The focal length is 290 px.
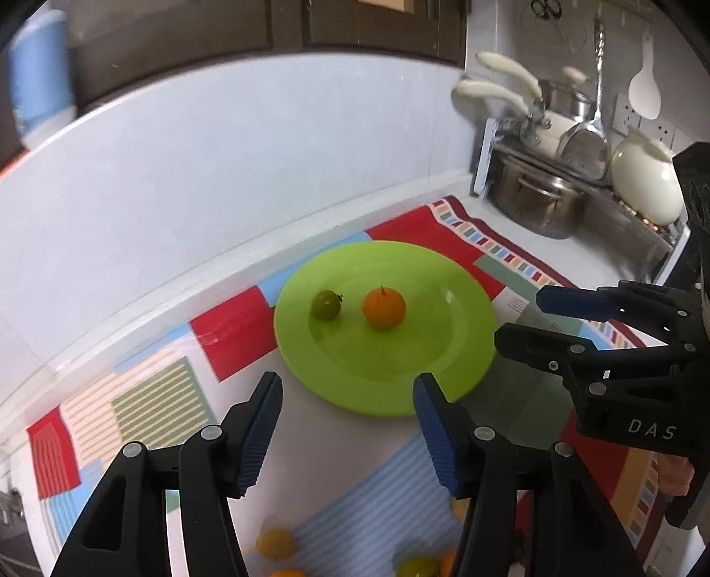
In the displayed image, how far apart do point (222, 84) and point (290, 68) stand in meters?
0.065

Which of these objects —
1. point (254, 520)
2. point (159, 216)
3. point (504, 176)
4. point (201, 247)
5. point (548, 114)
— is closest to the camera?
point (254, 520)

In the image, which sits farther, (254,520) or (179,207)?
(179,207)

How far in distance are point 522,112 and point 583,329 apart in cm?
33.8

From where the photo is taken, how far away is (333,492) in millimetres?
166

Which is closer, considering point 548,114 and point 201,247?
point 201,247

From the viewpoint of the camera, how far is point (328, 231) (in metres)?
0.332

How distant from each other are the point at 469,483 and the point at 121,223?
280mm

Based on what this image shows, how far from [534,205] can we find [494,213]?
0.083 metres

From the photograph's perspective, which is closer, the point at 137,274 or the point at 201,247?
the point at 137,274

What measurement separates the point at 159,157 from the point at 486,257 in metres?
0.390

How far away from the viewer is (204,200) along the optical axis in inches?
8.93

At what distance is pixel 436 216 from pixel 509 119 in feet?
0.895

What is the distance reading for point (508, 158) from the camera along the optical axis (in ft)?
1.296

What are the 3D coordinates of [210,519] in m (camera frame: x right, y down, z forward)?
(-0.031, 0.049, 0.040)

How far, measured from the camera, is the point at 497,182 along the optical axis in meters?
0.453

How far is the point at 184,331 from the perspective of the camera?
0.824 ft

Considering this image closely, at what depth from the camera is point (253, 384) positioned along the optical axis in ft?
0.751

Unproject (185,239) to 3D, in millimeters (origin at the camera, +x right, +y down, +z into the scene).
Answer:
(-159, -48, 233)

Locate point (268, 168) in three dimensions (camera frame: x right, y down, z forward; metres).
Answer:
(-0.083, -0.118, 0.253)

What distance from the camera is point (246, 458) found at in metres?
0.068

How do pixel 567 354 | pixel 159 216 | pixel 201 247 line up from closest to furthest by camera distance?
pixel 567 354 → pixel 159 216 → pixel 201 247

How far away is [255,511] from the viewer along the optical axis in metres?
0.150
